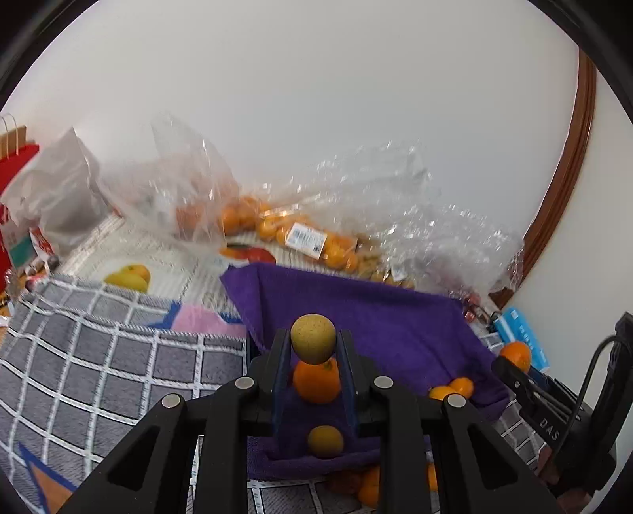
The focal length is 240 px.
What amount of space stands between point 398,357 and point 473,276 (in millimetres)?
235

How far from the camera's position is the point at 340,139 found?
36.3cm

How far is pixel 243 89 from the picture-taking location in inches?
11.53

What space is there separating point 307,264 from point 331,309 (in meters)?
0.094

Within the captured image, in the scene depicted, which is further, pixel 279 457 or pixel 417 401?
pixel 279 457

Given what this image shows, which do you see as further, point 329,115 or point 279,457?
point 329,115

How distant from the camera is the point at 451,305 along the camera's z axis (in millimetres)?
351

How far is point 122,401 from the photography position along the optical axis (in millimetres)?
123

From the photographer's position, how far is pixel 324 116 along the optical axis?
13.26 inches

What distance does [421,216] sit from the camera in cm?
37.1

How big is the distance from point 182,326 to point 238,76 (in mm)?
372

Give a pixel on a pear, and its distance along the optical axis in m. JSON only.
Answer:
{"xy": [313, 337], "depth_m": 0.110}

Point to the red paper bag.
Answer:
(14, 163)

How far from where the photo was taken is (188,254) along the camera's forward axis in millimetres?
279

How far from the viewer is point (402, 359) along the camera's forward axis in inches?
10.37

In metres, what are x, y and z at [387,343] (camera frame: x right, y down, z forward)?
(0.091, 0.083, 0.278)

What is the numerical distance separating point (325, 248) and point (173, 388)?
0.892 ft

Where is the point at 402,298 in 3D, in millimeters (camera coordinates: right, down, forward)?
(128, 33, 332)

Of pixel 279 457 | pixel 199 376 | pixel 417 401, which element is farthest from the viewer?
pixel 199 376

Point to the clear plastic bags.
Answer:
(190, 205)
